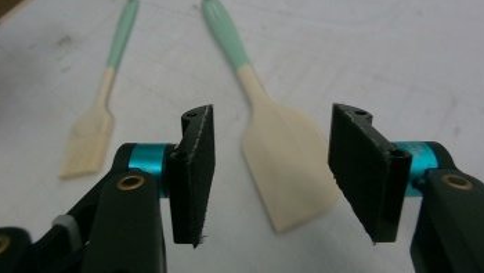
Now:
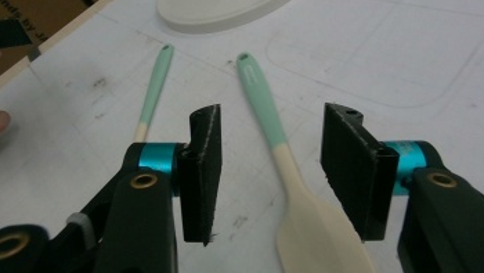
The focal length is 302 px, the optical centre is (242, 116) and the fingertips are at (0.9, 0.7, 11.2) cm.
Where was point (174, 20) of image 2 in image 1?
out of view
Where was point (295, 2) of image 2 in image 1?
out of view
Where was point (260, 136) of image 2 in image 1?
[226, 63]
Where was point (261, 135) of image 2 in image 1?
[226, 62]
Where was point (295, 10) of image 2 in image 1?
out of view
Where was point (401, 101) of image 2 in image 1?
[356, 18]
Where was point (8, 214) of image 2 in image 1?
out of view
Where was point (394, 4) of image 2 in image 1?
out of view
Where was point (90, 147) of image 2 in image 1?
[57, 97]
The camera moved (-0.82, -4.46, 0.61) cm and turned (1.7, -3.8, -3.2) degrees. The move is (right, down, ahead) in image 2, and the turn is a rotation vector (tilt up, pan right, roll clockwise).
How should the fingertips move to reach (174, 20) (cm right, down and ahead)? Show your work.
In image 1: out of view, so can't triangulate
Depth ≈ 33.5 cm
Right of the camera ≈ -7.5 cm
Down from the camera ≈ -10.8 cm
From the fingertips = (right, down, depth) - fingertips = (-7.5, -10.8, 33.5) - (0.9, 0.7, 11.2) = (-8.4, -11.5, 22.3) cm
If I closed now, would that point be between the fingertips? no
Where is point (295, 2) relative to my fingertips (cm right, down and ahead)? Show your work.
In image 1: out of view, so can't triangulate
Depth ≈ 29.3 cm
Right of the camera ≈ 5.2 cm
Down from the camera ≈ -11.2 cm
From the fingertips = (right, down, depth) - fingertips = (5.2, -11.2, 29.3) - (0.9, 0.7, 11.2) = (4.3, -11.9, 18.1) cm
If I closed now, would that point be between the fingertips? no
